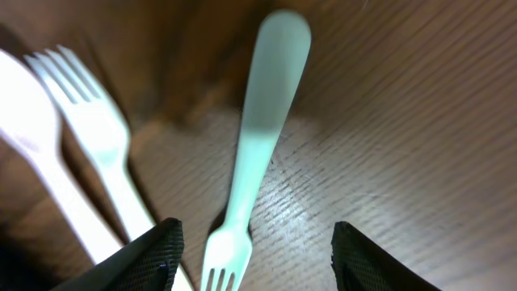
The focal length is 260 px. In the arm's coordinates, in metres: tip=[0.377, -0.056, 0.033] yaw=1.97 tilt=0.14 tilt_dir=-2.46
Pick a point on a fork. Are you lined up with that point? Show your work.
Fork: pixel (98, 137)
Where the gripper would land: (259, 187)
Offset right in the image ≈ -0.083 m
Offset up in the image ≈ 0.025 m
Image right, in the arm's axes = (cos(yaw), sin(yaw)) = (cos(1.97), sin(1.97)) = (-0.389, 0.921)
Image up, in the arm's axes = (-sin(yaw), cos(yaw)) = (-0.921, -0.389)
Move = offset right * image right + offset up * image up = -0.083 * (-0.389, 0.921) + 0.025 * (-0.921, -0.389) = (0.009, -0.086) m
New position = tip + move = (0.377, -0.056) + (0.009, -0.086) = (0.386, -0.142) m
Length of the move = sqrt(0.009^2 + (-0.086)^2) = 0.086 m
Lined up (within 0.02 m)? 0.086 >= 0.02, so no
